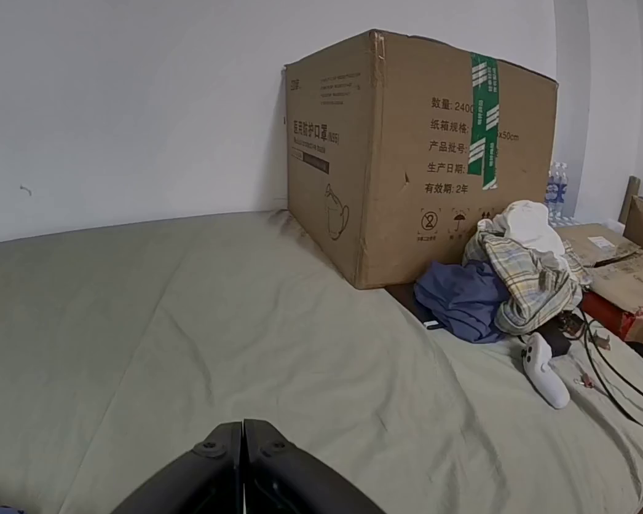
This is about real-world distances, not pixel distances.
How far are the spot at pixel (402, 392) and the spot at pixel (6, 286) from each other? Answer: about 0.894 m
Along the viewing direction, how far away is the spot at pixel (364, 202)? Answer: about 0.665 m
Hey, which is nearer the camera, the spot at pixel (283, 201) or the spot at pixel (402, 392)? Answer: the spot at pixel (402, 392)
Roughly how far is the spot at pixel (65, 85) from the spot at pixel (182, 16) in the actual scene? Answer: about 0.438 m
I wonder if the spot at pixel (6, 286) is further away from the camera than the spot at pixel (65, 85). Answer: no
